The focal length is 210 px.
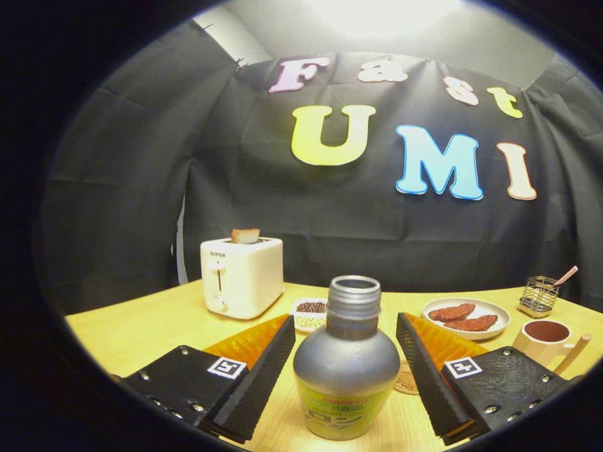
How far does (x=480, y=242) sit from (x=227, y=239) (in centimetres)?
76.8

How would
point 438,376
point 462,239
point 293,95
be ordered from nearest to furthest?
point 438,376 < point 462,239 < point 293,95

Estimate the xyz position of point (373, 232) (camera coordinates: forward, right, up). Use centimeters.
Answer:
(62.1, 22.2, -2.3)

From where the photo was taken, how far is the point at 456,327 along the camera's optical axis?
10.03 inches

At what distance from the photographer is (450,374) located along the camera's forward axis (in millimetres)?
46

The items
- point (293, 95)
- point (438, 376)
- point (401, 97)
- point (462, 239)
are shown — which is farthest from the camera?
point (293, 95)

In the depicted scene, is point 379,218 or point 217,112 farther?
point 217,112

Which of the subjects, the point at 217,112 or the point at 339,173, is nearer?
the point at 339,173

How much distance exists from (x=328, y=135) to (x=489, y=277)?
0.834 m

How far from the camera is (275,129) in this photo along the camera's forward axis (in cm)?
72.8

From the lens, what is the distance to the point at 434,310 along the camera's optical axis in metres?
0.355

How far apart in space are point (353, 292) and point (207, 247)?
33.0 cm

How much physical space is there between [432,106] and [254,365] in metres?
0.967

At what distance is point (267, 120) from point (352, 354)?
881 mm

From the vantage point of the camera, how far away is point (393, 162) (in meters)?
0.609

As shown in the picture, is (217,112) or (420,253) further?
(217,112)

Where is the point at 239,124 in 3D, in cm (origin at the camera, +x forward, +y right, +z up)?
(76.9, -28.4, 48.4)

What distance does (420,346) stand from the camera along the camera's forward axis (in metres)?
0.081

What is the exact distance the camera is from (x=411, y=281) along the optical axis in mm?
583

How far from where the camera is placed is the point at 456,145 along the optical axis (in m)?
0.553

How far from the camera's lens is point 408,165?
593 millimetres

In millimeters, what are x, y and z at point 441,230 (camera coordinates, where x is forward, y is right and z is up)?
(560, 437, -14)

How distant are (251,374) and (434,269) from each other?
67.2cm
